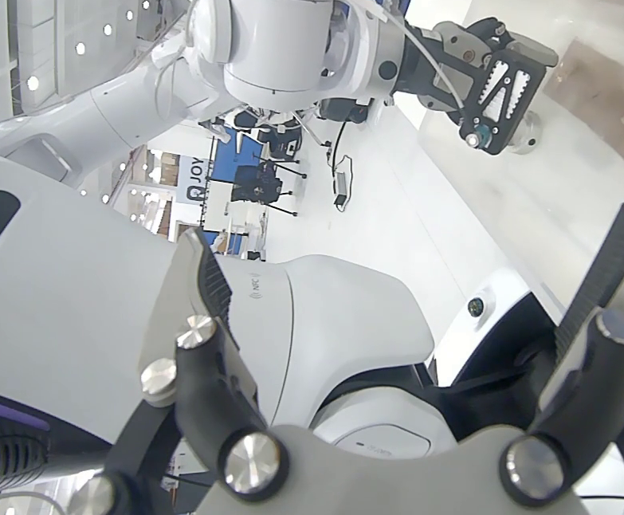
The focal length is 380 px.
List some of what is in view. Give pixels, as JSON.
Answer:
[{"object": "ring", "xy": [530, 140]}]

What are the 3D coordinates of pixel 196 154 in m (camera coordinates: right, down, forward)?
(-1.321, -1.231, 4.674)

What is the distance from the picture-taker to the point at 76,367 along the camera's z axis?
33.2 cm

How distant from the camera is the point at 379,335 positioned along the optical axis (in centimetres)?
45.1

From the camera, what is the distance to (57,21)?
4.902 meters

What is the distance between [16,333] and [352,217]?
228.9cm

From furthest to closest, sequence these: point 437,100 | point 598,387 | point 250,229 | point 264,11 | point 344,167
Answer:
point 250,229 > point 344,167 > point 437,100 > point 264,11 > point 598,387

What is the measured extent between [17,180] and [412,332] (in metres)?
0.436

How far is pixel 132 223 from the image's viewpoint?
1.446 feet

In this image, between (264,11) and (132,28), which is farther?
(132,28)

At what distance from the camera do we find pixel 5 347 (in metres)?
0.306

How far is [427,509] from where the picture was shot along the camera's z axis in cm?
5.7

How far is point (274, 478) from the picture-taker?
63 millimetres

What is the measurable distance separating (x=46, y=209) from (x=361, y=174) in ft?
7.408

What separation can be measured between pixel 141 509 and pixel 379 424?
1.233 ft

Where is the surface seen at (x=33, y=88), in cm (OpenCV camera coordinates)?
(-346.2, -208.7, 497.7)

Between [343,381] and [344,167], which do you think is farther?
[344,167]

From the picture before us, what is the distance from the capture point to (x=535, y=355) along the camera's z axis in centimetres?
79.8
